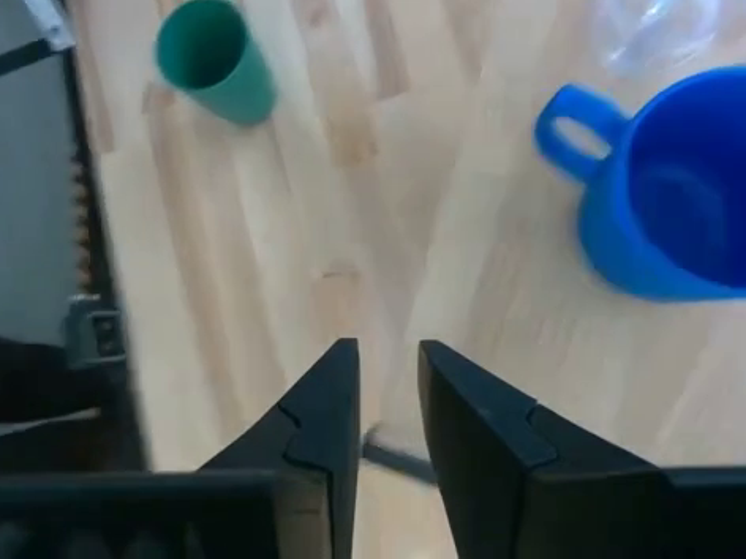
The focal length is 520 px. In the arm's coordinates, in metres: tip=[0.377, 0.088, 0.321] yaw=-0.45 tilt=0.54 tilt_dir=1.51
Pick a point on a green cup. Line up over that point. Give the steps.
Green cup: at (212, 62)
Spot straight below the gripper: (452, 350)
Error right in the picture ≈ -0.196 m
Error up in the picture ≈ 0.246 m
Picture right, in the arm's axes = (cos(yaw), sin(yaw)) = (cos(-0.45), sin(-0.45)) = (0.900, -0.435)
Picture up, in the arm's axes = (-sin(yaw), cos(yaw)) = (0.435, 0.900)
Move = error right × picture right + error up × picture up = -0.196 × (0.900, -0.435) + 0.246 × (0.435, 0.900) = (-0.069, 0.307) m
New position = tip + move = (0.377, 0.088) + (-0.069, 0.307) = (0.308, 0.395) m
Distance to move = √((-0.069)² + 0.307²) = 0.315 m
Already lined up (within 0.02 m)? 0.315 ≥ 0.02, so no
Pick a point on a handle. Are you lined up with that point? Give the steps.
Handle: at (580, 106)
Spot straight below the gripper: (452, 350)
Error right in the picture ≈ 0.062 m
Error up in the picture ≈ 0.100 m
Picture right, in the arm's axes = (cos(yaw), sin(yaw)) = (cos(-0.45), sin(-0.45)) = (0.900, -0.435)
Picture up, in the arm's axes = (-sin(yaw), cos(yaw)) = (0.435, 0.900)
Move = error right × picture right + error up × picture up = 0.062 × (0.900, -0.435) + 0.100 × (0.435, 0.900) = (0.099, 0.063) m
New position = tip + move = (0.377, 0.088) + (0.099, 0.063) = (0.476, 0.151) m
Distance to move = √(0.099² + 0.063²) = 0.117 m
Lined up (within 0.02 m)? 0.117 ≥ 0.02, so no
